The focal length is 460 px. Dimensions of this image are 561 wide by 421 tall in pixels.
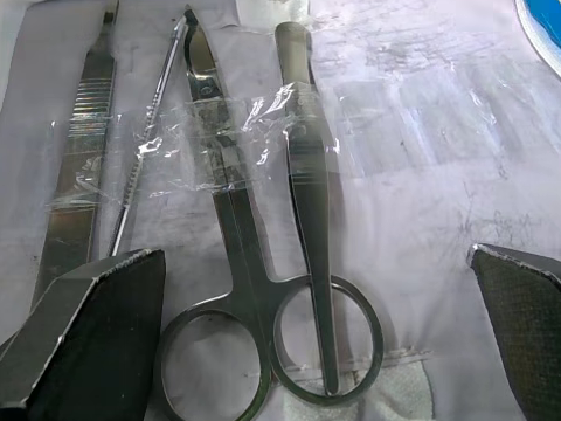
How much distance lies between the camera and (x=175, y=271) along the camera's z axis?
0.342ft

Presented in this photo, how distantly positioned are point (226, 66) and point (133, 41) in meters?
0.034

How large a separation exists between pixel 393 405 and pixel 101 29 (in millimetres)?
146

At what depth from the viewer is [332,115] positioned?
13.1cm

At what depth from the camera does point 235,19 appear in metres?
0.158

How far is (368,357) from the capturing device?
9.3cm

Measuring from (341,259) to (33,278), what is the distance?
0.071 meters

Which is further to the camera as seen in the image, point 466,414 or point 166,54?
point 166,54

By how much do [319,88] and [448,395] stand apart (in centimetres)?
9.0

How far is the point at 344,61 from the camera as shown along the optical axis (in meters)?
0.145

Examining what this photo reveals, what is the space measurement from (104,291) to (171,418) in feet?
0.107

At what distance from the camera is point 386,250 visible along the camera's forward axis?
10.6 cm

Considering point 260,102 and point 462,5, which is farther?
point 462,5

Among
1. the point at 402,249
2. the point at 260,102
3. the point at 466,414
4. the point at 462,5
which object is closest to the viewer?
the point at 466,414

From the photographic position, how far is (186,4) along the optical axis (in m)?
0.163

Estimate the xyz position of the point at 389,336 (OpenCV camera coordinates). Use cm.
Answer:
(2.3, 2.6, 9.5)

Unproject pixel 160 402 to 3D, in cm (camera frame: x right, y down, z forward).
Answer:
(-2.3, 3.8, 8.7)

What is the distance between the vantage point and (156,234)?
0.110 meters

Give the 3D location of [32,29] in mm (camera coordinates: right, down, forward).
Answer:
(-85, -61, 156)

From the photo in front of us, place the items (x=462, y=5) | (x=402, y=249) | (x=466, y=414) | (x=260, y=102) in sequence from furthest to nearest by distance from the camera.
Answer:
1. (x=462, y=5)
2. (x=260, y=102)
3. (x=402, y=249)
4. (x=466, y=414)

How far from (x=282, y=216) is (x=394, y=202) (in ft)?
0.092

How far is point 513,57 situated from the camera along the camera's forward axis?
0.467ft

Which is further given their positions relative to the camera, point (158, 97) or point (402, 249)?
point (158, 97)
